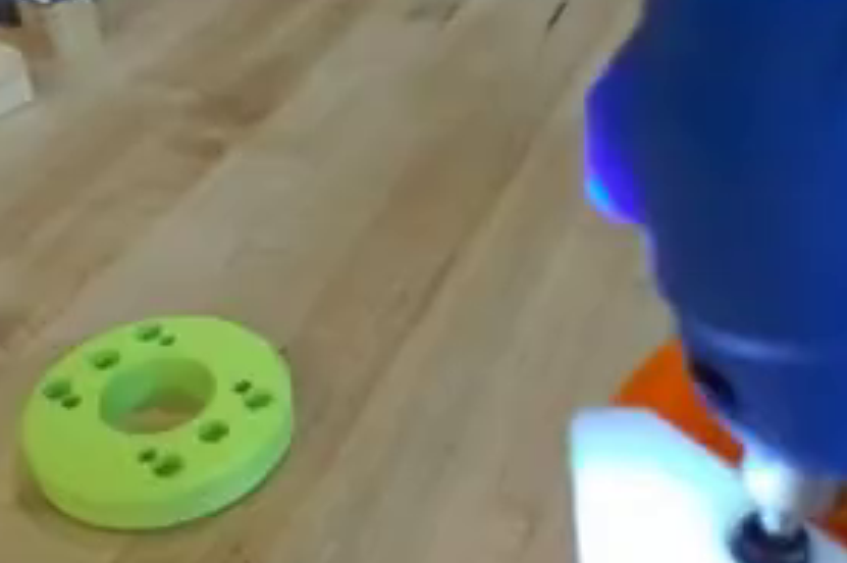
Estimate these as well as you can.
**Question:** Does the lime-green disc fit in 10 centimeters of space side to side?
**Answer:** yes

